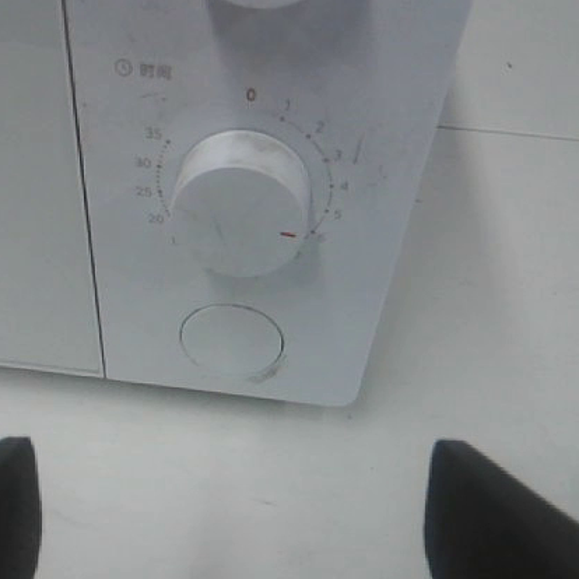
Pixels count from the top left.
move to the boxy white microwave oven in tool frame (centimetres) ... 4.4 right, 5.2 up, 8.0 forward
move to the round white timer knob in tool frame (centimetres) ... 0.4 right, 3.3 up, 7.6 forward
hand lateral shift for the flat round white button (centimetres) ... 0.3 right
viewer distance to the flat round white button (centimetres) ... 24.0
